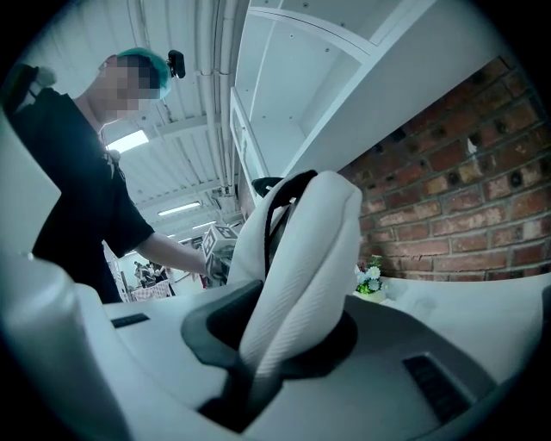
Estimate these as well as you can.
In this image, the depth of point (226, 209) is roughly 358.7cm.
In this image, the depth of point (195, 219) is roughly 344.8cm.
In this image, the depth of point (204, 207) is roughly 349.5cm.
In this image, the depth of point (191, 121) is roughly 137.3cm.
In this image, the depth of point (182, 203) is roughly 320.3cm.
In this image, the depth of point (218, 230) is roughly 28.4cm.
